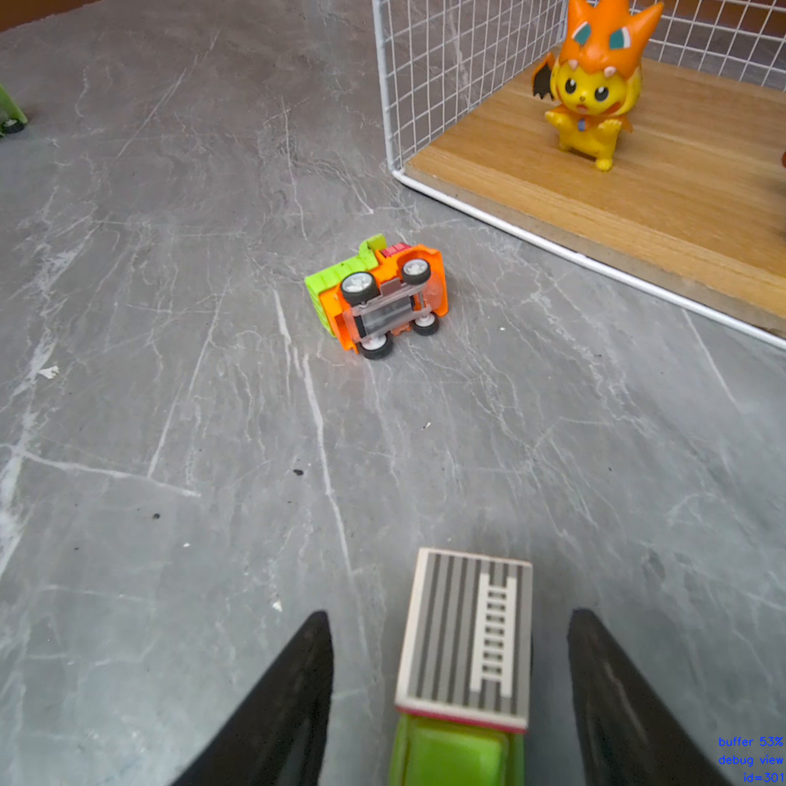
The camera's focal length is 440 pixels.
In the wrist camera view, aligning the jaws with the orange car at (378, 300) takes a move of 2.5 cm to the left and 3.8 cm up.
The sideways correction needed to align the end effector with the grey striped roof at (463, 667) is 0.3 cm to the right.
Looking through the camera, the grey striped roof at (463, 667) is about 8.4 cm away.
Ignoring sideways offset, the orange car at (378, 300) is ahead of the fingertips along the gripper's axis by 9.7 cm.
